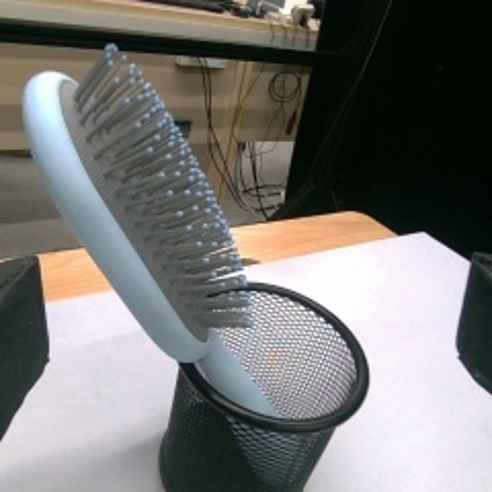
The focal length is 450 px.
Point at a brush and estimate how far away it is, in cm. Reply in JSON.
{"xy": [130, 191], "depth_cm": 13.3}
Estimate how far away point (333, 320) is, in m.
0.224
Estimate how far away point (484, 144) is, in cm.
120.2
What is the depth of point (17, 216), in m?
1.590
